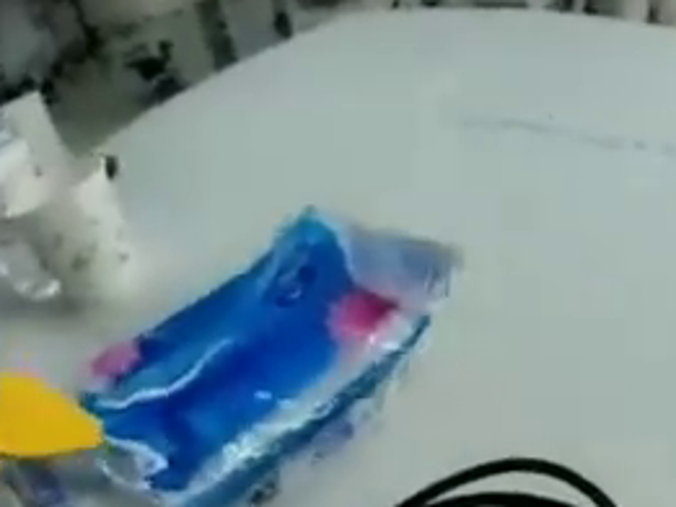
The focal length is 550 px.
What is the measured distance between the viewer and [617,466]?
16.5cm

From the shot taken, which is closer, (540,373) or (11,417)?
(11,417)

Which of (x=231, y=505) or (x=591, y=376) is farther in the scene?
(x=591, y=376)

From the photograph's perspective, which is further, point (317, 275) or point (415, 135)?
point (415, 135)

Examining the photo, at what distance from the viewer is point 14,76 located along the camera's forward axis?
419.9 cm

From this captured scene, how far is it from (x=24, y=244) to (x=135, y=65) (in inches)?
177.19

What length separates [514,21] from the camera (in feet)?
2.714

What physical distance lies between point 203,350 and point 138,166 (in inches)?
15.33

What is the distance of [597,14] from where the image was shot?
2.424m

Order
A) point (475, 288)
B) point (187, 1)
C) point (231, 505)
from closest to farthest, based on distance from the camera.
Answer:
1. point (231, 505)
2. point (475, 288)
3. point (187, 1)

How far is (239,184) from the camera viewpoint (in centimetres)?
42.7

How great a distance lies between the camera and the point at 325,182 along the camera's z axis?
1.293 feet

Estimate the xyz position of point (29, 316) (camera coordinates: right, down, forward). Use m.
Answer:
(-0.218, 0.031, 0.346)

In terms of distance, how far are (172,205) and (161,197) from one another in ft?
0.090

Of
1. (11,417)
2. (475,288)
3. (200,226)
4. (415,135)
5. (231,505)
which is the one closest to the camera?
(11,417)

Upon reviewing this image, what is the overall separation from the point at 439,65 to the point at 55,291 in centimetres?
47.3

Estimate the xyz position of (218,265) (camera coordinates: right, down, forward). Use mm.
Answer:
(-72, 5, 331)

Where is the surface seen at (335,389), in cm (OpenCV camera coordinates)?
(-0.1, 5.2, 20.4)

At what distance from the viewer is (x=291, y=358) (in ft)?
0.713

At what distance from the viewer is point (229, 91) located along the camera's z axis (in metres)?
0.712

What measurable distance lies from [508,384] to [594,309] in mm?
63

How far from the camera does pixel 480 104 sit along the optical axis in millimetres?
480

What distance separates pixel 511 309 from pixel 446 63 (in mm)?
460
